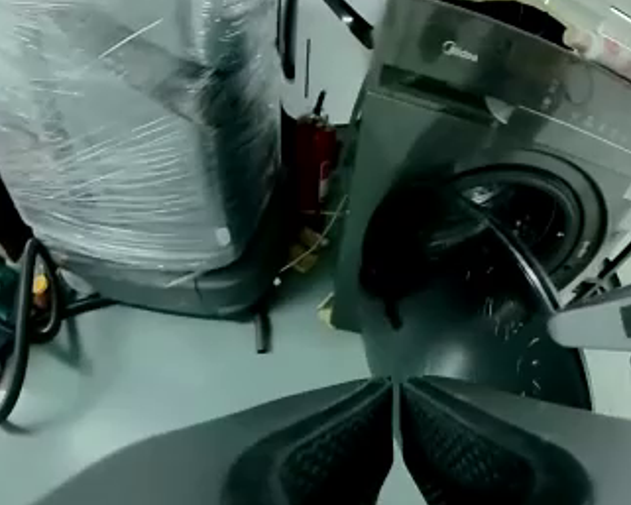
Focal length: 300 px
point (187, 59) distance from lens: 430 mm
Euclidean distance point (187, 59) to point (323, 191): 697 mm
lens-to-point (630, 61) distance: 213 mm
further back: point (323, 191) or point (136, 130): Point (323, 191)
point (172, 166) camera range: 528 mm
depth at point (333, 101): 1171 mm
